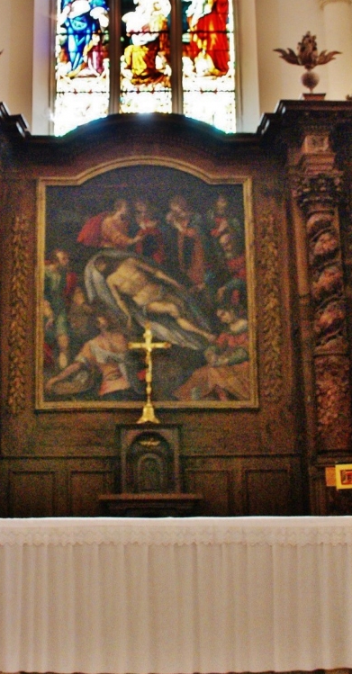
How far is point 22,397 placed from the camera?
36.3 feet

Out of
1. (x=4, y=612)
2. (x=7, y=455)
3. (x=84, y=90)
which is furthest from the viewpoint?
(x=84, y=90)

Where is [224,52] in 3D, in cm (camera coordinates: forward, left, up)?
(1338, -63, 367)

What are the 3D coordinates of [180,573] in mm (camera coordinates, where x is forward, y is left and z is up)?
(7161, -26, -1571)

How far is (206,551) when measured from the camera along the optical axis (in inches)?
284

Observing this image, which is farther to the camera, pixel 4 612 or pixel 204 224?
pixel 204 224

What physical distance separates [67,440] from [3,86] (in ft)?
15.1

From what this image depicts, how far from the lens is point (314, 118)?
36.9 feet

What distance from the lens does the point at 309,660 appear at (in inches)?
277

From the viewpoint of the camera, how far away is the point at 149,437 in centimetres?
1095

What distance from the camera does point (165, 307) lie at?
1131 cm

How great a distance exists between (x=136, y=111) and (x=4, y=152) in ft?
7.49

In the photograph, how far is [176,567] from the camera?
7172mm

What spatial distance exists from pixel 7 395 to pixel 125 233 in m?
2.18

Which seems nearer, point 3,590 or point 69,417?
point 3,590

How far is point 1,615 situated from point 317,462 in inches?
175

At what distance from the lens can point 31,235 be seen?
37.6 feet

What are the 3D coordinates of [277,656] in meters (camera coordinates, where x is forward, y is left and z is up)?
(7.02, -0.65, -2.06)

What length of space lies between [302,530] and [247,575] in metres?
0.47

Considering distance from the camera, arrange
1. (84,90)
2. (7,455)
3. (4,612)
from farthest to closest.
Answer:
1. (84,90)
2. (7,455)
3. (4,612)

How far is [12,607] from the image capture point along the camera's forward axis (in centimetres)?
705

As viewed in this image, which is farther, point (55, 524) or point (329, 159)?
point (329, 159)

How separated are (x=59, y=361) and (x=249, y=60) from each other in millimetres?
4754
